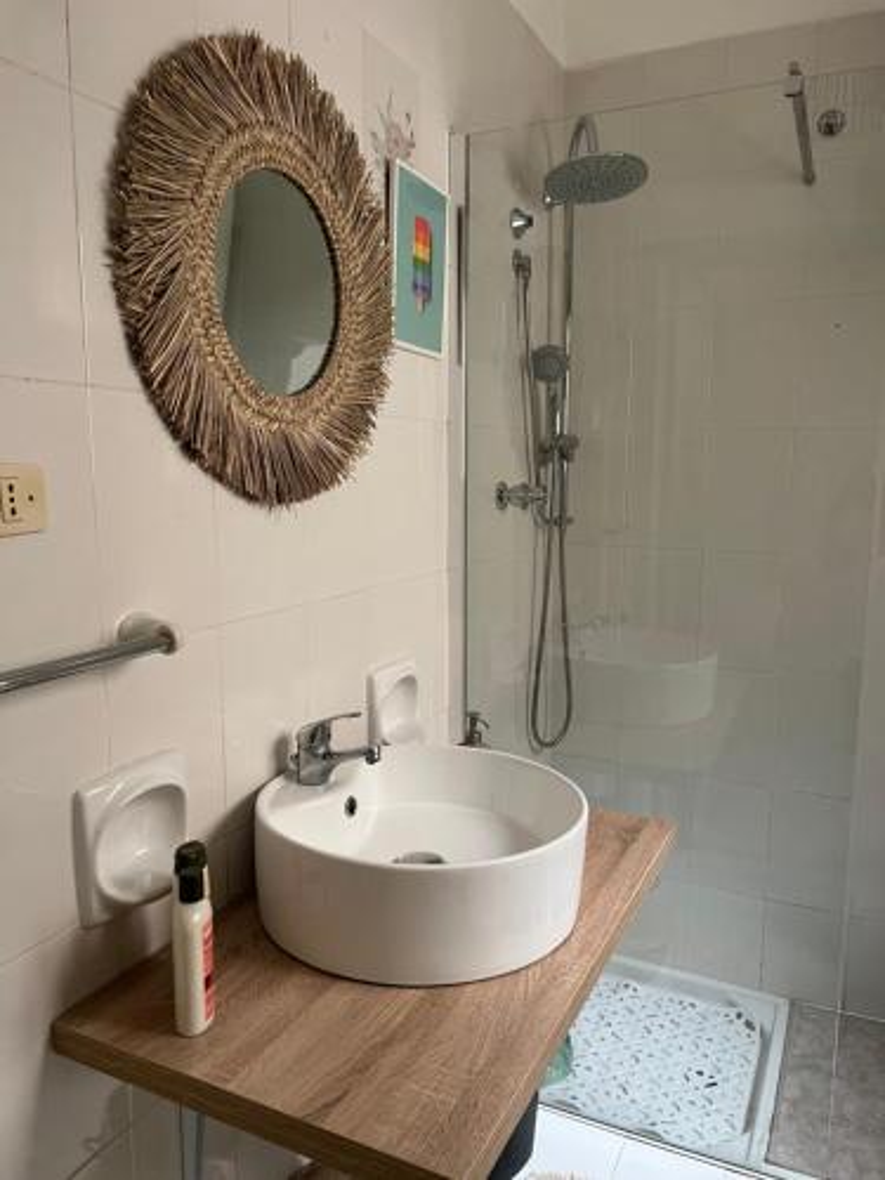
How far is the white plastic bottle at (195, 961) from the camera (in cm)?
95.2
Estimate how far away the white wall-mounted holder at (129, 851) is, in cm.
104.7
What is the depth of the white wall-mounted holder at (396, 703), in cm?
162.3
